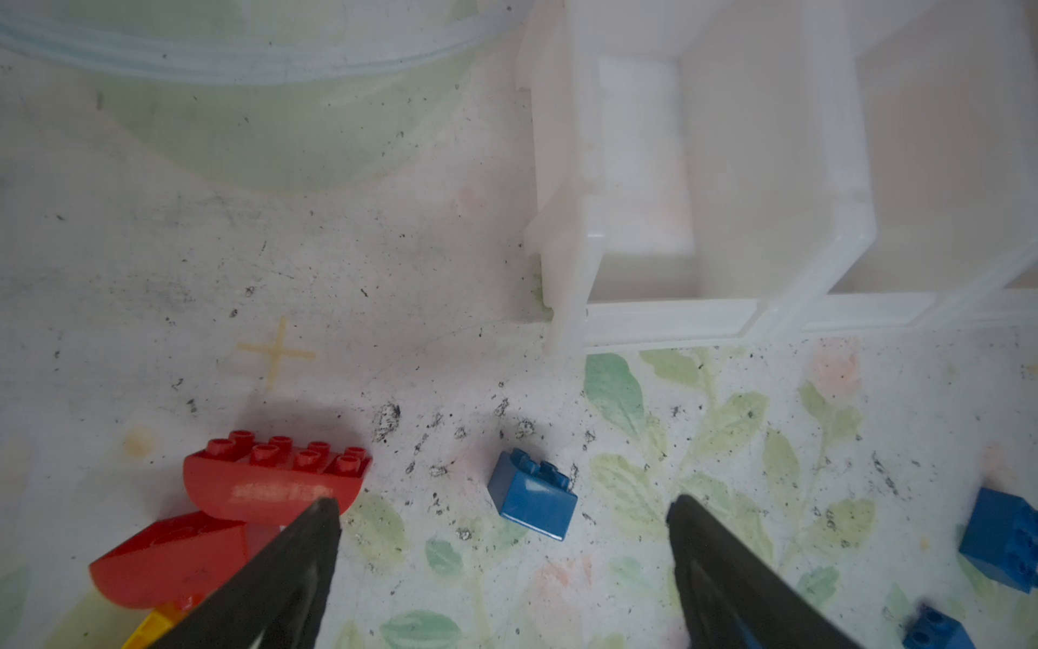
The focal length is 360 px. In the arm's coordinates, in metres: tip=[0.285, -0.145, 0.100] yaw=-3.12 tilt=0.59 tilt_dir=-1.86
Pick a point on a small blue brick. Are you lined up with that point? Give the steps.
Small blue brick: at (527, 488)
Spot straight below the gripper: (472, 438)
Error right in the picture ≈ 0.021 m
Error up in the picture ≈ -0.014 m
Picture right, in the arm's axes = (cos(yaw), sin(yaw)) = (cos(-3.12), sin(-3.12)) = (-1.000, -0.022)
Picture up, in the arm's axes = (-sin(yaw), cos(yaw)) = (0.022, -1.000)
Move = error right × picture right + error up × picture up = 0.021 × (-1.000, -0.022) + (-0.014) × (0.022, -1.000) = (-0.021, 0.014) m
Goal = tip + move = (0.285, -0.145) + (-0.021, 0.014) = (0.264, -0.131) m
Distance to move = √((-0.021)² + 0.014²) = 0.025 m
Lined up (within 0.02 m)? 0.025 ≥ 0.02, so no
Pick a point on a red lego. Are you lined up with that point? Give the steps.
Red lego: at (246, 481)
Spot straight below the gripper: (472, 438)
Error right in the picture ≈ -0.089 m
Error up in the picture ≈ -0.004 m
Picture right, in the arm's axes = (cos(yaw), sin(yaw)) = (cos(-3.12), sin(-3.12)) = (-1.000, -0.022)
Picture up, in the arm's axes = (-sin(yaw), cos(yaw)) = (0.022, -1.000)
Move = error right × picture right + error up × picture up = -0.089 × (-1.000, -0.022) + (-0.004) × (0.022, -1.000) = (0.089, 0.006) m
Goal = tip + move = (0.285, -0.145) + (0.089, 0.006) = (0.374, -0.139) m
Distance to move = √(0.089² + 0.006²) = 0.089 m
Lined up (within 0.02 m)? 0.089 ≥ 0.02, so no
